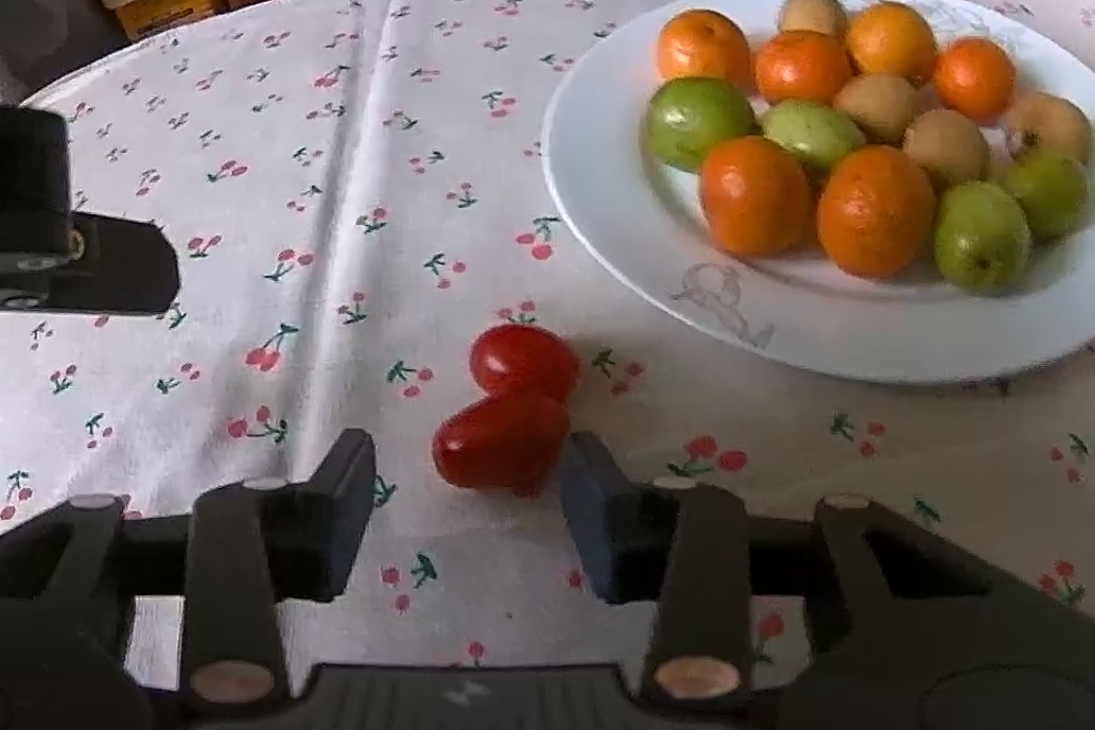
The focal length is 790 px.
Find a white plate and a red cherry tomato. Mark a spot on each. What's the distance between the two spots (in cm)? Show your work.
White plate: at (630, 208), depth ≈ 21.6 cm
Red cherry tomato: at (501, 442), depth ≈ 16.6 cm
Difference in the image plane ≈ 6.6 cm
Depth difference = 21.6 - 16.6 = 5.0 cm
Straight-line distance = sqrt(difference in the image plane^2 + depth difference^2) = sqrt(6.6^2 + 5.0^2) = 8.3 cm
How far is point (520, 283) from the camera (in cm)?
22.1
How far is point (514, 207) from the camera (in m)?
0.246
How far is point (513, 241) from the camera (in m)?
0.235
